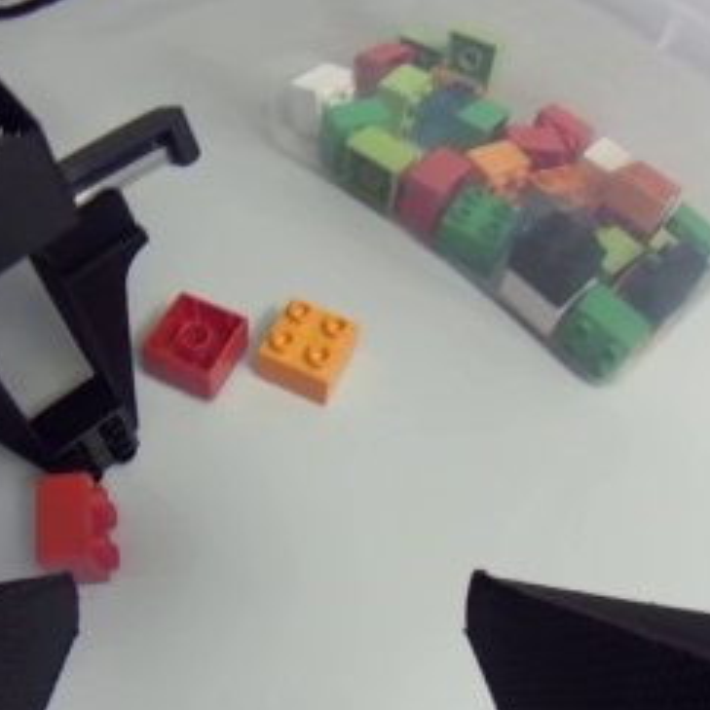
Measured across, the orange brick near (302, 352) comes to 3 centimetres.
The orange brick near (302, 352) has a depth from the camera of 26 centimetres.
